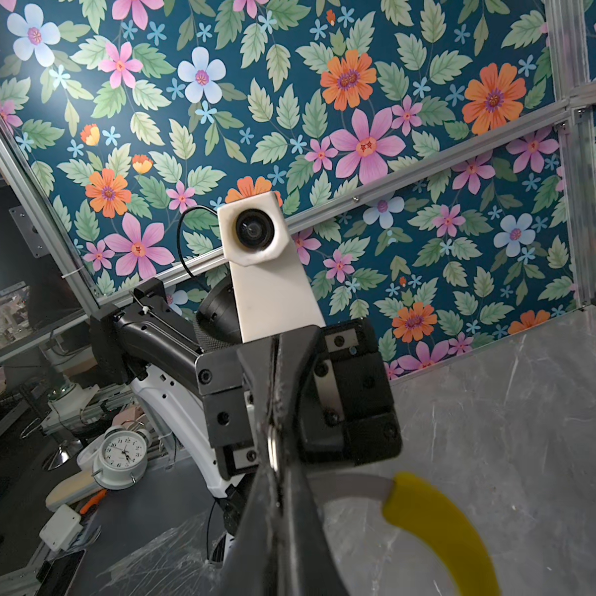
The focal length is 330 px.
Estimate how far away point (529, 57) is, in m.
0.63
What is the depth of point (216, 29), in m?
0.60
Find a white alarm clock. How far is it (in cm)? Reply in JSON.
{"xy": [122, 454], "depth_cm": 76.2}
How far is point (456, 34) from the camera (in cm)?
61.5
